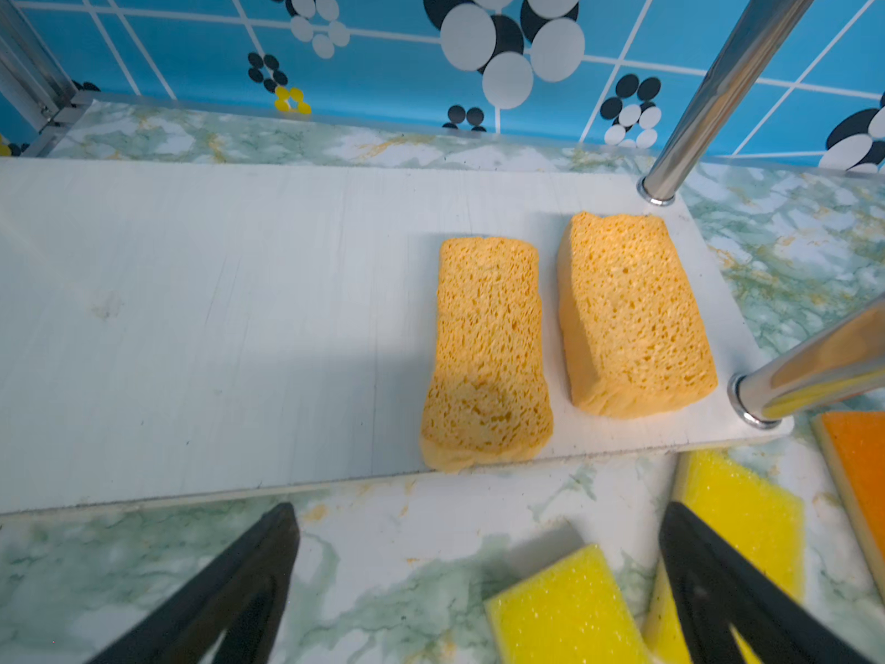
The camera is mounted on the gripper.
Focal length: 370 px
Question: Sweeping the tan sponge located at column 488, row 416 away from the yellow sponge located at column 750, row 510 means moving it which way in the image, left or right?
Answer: left

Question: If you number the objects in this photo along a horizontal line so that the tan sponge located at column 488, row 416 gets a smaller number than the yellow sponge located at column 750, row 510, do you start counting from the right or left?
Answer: left

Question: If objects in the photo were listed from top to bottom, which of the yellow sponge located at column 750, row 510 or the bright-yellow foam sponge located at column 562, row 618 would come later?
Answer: the bright-yellow foam sponge

